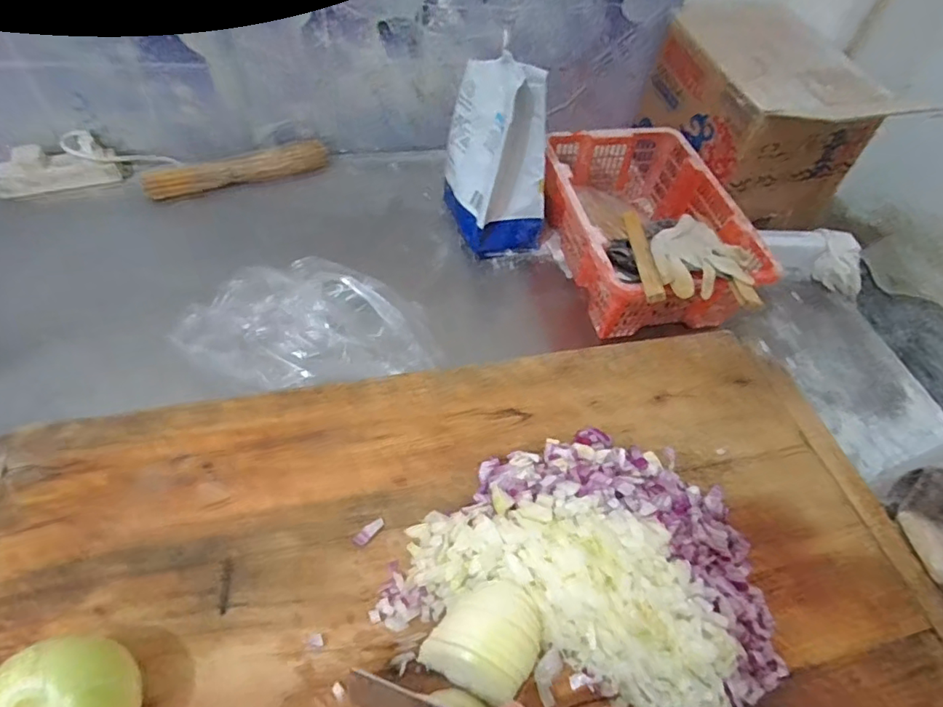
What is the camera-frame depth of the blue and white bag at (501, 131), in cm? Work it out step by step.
Edge pixels: (505, 31), (500, 256)
Physical span across the line of sight ≈ 34.1 cm
Span in pixels = sqrt((505 - 500)^2 + (256 - 31)^2) = 225 px
Focal length ≈ 540 px
Distance = focal length * physical span / span in pixels = 540 * 34.1 / 225 = 81.8 cm
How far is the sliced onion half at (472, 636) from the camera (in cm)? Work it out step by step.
Edge pixels: (524, 590), (457, 686)
Physical span across the line of sight ≈ 10.0 cm
Span in pixels = sqrt((524 - 457)^2 + (686 - 590)^2) = 117 px
Distance = focal length * physical span / span in pixels = 540 * 10.0 / 117 = 46.2 cm
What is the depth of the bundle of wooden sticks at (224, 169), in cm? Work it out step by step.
Edge pixels: (142, 189), (329, 152)
Physical span across the line of sight ≈ 32.7 cm
Span in pixels = sqrt((329 - 142)^2 + (189 - 152)^2) = 191 px
Distance = focal length * physical span / span in pixels = 540 * 32.7 / 191 = 92.5 cm
